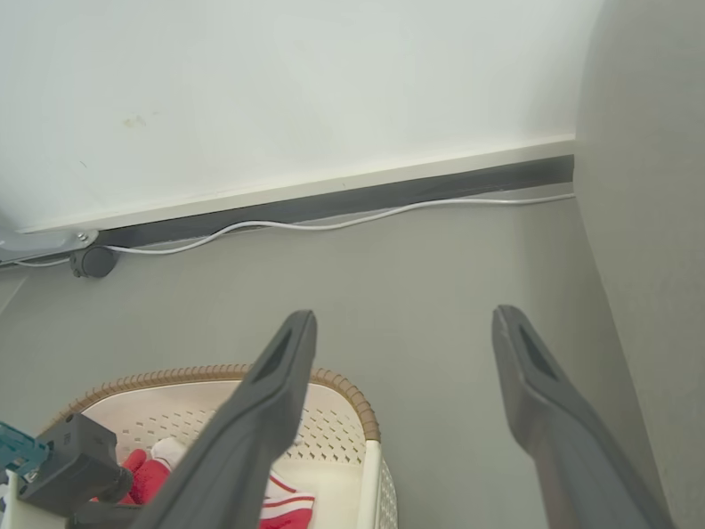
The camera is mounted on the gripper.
the point at (x=69, y=35) z distance from camera: 571 mm
additional distance the small dark caster at (x=93, y=262) beyond the point at (x=97, y=512): 490 mm
more distant of the point at (x=482, y=496) / the basket at (x=327, y=385): The point at (x=482, y=496)
depth separation the point at (x=695, y=416) to the point at (x=399, y=12): 304 mm
estimated depth of the point at (x=484, y=169): 625 mm
depth reading for the point at (x=449, y=496): 386 mm
